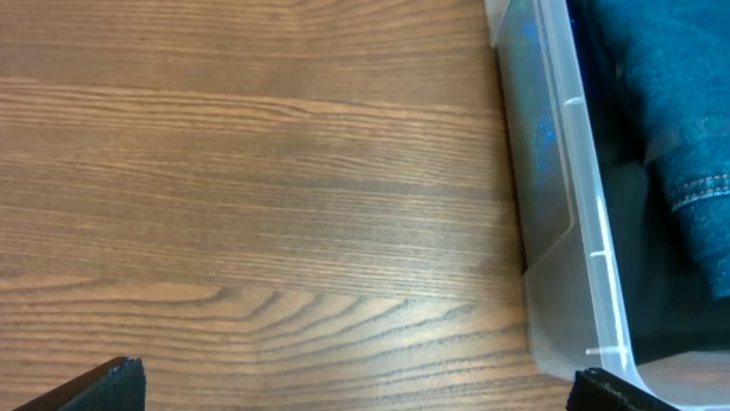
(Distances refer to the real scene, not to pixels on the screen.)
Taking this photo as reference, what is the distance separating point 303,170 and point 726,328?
28.9cm

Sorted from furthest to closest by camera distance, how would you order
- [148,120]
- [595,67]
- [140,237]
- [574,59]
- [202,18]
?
[202,18] > [148,120] > [140,237] > [595,67] > [574,59]

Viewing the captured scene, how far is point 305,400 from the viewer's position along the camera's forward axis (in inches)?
11.80

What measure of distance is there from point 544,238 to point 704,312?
0.093 m

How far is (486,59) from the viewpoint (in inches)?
15.83

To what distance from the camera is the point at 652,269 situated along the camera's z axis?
242 mm

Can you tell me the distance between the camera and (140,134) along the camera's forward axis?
0.366 meters

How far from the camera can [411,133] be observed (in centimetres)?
37.4

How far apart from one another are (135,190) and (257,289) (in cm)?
12.6

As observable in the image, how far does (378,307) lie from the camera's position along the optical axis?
0.323m

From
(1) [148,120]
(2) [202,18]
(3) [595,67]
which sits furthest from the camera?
(2) [202,18]

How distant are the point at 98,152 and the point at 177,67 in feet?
0.319

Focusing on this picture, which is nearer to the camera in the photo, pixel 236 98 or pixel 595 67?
pixel 595 67

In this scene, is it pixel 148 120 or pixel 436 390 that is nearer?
pixel 436 390

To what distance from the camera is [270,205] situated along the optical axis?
1.142 ft

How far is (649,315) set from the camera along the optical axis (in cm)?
24.3

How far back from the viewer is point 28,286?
321 millimetres

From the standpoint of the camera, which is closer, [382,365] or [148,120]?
[382,365]

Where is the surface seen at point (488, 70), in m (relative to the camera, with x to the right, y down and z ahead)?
(0.107, -0.117, 0.398)

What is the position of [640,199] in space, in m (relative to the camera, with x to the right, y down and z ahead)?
(0.149, -0.003, 0.245)

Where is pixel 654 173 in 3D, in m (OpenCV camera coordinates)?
(0.156, -0.017, 0.245)

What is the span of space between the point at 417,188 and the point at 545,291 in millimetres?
121
